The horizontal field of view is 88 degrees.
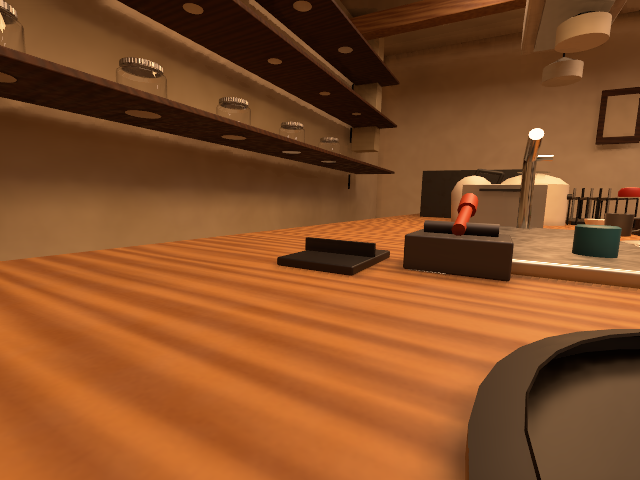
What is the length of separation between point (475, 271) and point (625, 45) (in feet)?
14.837

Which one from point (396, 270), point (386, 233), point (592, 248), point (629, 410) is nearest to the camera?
point (629, 410)

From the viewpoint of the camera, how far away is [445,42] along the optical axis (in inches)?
159.67

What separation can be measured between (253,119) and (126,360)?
2.275 m

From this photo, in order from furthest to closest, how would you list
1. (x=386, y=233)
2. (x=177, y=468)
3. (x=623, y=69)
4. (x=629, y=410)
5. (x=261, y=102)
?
(x=623, y=69), (x=261, y=102), (x=386, y=233), (x=629, y=410), (x=177, y=468)

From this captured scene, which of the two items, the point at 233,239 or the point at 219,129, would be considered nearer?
the point at 233,239

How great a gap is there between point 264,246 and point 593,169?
4.234 metres

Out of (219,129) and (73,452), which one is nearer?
(73,452)

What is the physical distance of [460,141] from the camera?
4156 mm

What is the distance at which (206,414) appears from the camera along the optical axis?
0.174 m

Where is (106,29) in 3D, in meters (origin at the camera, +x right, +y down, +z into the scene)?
(-0.912, -0.900, 1.411)

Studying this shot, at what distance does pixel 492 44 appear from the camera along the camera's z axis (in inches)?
153.44

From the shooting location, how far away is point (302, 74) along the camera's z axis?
215.6 cm

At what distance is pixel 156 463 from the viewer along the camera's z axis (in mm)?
141

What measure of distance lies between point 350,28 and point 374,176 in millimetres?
2324

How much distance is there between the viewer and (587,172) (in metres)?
3.596

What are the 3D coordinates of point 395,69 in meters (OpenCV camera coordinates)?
(1.016, -2.295, 4.445)

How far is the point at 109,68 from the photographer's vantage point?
4.707 feet

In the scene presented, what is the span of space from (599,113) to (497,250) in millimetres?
4197

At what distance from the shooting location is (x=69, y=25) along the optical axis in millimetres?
1293

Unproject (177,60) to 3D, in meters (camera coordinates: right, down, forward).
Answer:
(-0.744, -0.937, 1.725)

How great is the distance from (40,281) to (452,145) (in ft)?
14.692

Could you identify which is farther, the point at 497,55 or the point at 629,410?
the point at 497,55
